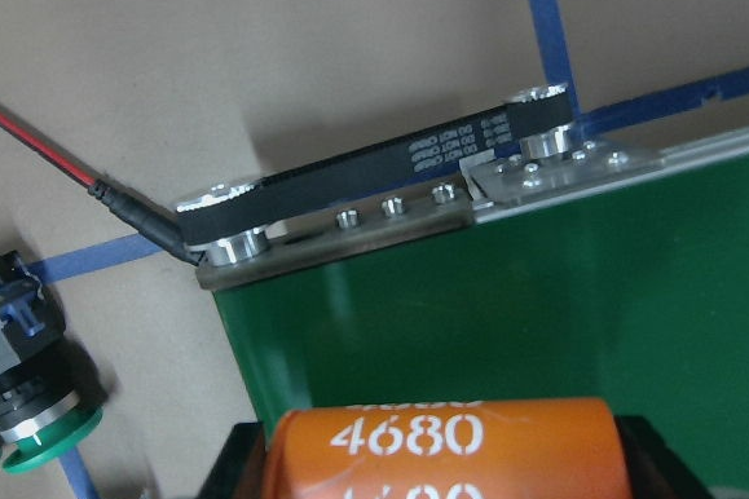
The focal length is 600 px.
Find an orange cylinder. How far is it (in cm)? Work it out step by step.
Pixel: (477, 464)
Edges: (267, 464), (624, 464)
Span in pixels = 624 - 267 = 357 px
Real span: about 7.7 cm
Distance from the camera = focal length * real span / span in pixels = 600 * 7.7 / 357 = 12.9 cm
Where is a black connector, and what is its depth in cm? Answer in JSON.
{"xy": [153, 225], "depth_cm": 23.3}
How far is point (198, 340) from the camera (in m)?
0.251
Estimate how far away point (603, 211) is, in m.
0.165
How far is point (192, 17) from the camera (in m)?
0.220
